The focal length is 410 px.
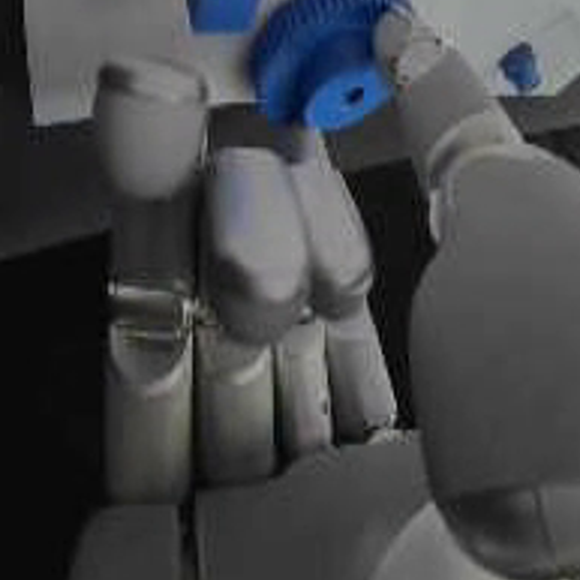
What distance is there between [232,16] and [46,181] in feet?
0.414

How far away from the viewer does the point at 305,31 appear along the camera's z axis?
11.2 cm

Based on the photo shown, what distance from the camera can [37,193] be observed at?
0.164 metres

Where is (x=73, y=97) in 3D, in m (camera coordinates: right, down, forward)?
(-0.070, -0.044, 0.115)

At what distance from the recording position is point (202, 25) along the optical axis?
0.074 m

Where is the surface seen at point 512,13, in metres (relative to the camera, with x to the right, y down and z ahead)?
(0.103, -0.106, 0.154)

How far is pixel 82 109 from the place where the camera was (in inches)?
4.79

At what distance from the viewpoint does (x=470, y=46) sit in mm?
171

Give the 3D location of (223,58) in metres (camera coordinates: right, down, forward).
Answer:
(-0.024, -0.059, 0.125)

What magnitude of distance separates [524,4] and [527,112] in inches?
9.19

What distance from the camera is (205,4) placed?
69 mm

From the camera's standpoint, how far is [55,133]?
0.139m

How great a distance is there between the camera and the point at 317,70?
4.81 inches

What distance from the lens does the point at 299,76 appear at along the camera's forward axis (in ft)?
0.425
